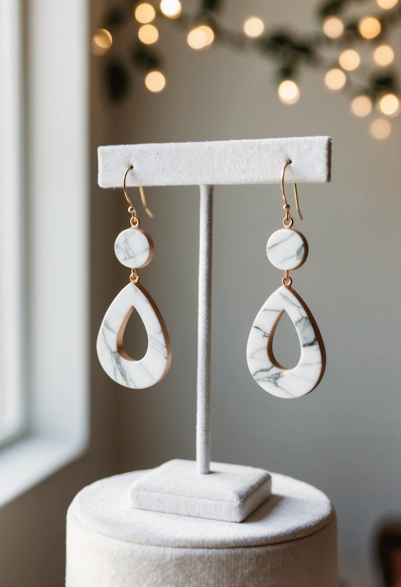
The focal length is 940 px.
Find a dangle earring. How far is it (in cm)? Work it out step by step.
Position in the image: (299, 314)
Opposite edges: (285, 397), (289, 159)
Span in pixels = √((289 - 285)² + (397 - 159)²) = 238 px
True span ≈ 7.1 cm
Distance from the camera = focal length × true span / span in pixels = 940 × 7.1 / 238 = 28.0 cm
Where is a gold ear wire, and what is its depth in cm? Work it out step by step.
Position in the image: (283, 193)
Opposite edges: (287, 159), (289, 225)
Span in pixels = √((289 - 287)² + (225 - 159)²) = 66 px
True span ≈ 1.9 cm
Distance from the camera = focal length × true span / span in pixels = 940 × 1.9 / 66 = 27.1 cm
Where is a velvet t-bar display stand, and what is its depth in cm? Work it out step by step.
Position in the image: (210, 171)
Opposite edges: (198, 515), (218, 142)
Span in pixels = √((218 - 198)² + (515 - 142)²) = 374 px
True span ≈ 11.5 cm
Distance from the camera = focal length × true span / span in pixels = 940 × 11.5 / 374 = 28.9 cm
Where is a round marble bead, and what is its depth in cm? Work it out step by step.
Position in the image: (287, 249)
Opposite edges: (284, 228), (289, 270)
Span in pixels = √((289 - 284)² + (270 - 228)²) = 42 px
True span ≈ 1.2 cm
Distance from the camera = focal length × true span / span in pixels = 940 × 1.2 / 42 = 26.9 cm
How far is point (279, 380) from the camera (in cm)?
28.3
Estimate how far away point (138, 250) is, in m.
0.292
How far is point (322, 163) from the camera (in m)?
0.270
